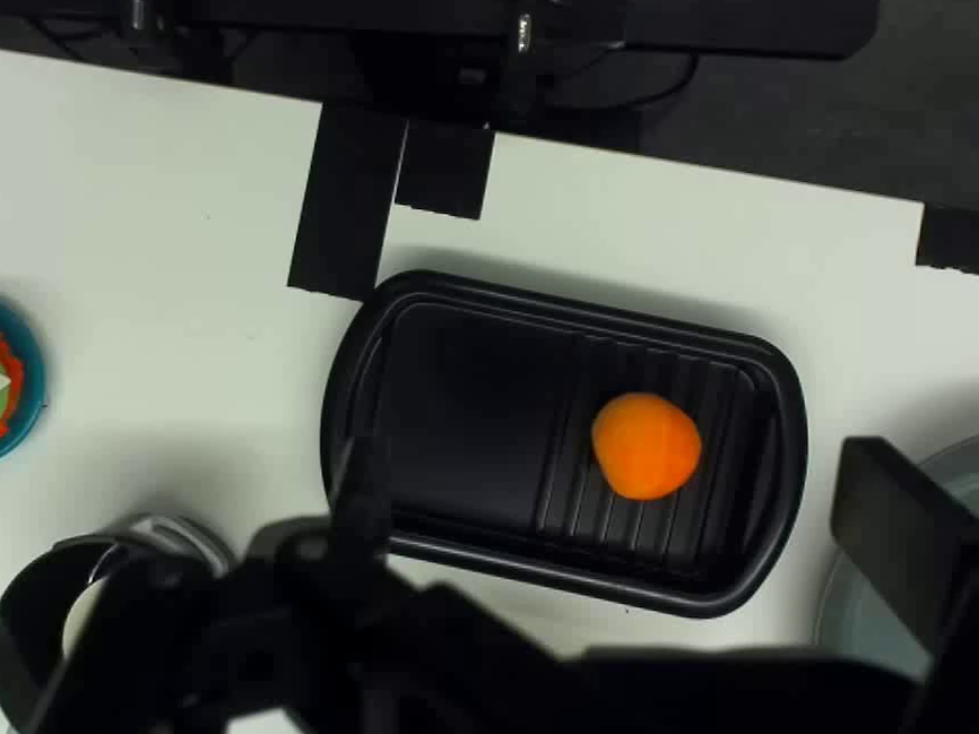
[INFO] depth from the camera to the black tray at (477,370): 47.9 cm
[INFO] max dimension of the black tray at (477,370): 26.7 cm
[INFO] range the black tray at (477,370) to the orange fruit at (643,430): 10.1 cm
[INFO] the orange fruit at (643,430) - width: 5.4 cm
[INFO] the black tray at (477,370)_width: 15.7 cm
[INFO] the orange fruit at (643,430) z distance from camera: 43.7 cm
